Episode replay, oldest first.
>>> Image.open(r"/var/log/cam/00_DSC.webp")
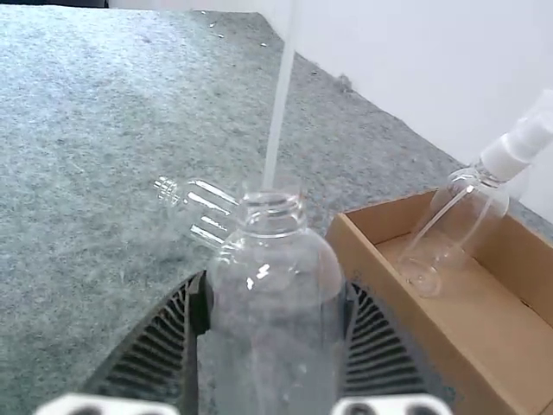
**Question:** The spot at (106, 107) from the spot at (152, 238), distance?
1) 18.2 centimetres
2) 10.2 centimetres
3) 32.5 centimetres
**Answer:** 1

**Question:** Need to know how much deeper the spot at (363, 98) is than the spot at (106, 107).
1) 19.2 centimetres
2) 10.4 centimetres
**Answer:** 1

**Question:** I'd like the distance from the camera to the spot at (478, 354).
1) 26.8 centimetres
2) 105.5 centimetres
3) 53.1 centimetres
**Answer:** 1

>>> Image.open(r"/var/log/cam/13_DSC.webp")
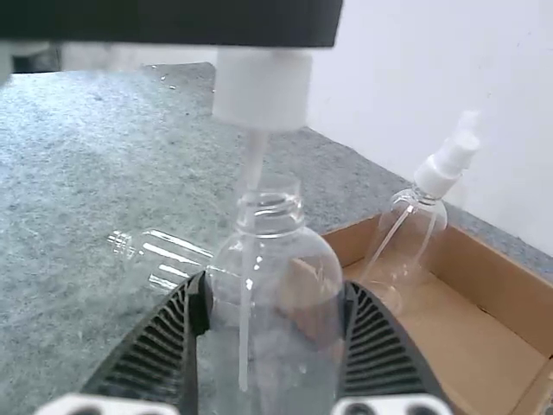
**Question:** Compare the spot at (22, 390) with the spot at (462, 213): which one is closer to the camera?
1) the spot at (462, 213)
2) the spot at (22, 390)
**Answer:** 2

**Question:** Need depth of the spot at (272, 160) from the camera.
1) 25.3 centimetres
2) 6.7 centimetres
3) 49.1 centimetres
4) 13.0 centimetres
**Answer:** 3

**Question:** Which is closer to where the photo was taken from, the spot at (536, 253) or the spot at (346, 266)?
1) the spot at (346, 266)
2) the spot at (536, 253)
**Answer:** 1

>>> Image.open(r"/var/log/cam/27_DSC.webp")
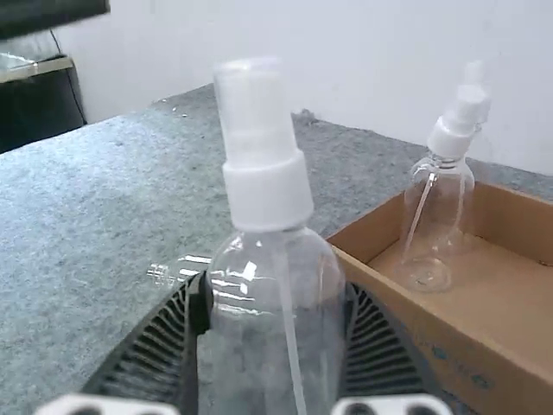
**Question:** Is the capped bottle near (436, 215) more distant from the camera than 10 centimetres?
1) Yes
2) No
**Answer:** 1

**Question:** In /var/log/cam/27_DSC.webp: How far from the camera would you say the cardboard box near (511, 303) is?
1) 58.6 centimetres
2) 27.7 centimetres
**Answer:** 2

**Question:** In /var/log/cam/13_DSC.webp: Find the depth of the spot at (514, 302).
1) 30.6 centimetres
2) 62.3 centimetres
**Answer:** 1

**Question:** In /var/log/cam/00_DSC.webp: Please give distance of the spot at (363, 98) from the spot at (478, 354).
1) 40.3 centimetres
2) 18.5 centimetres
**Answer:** 1

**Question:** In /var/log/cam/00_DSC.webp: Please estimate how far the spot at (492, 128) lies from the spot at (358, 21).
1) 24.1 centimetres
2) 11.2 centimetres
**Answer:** 1

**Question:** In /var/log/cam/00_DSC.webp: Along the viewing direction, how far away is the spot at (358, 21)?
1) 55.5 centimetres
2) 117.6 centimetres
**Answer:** 1

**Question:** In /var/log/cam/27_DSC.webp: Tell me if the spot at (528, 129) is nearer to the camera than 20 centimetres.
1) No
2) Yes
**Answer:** 1

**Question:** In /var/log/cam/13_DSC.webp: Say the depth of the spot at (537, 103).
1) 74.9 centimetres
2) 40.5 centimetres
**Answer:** 2

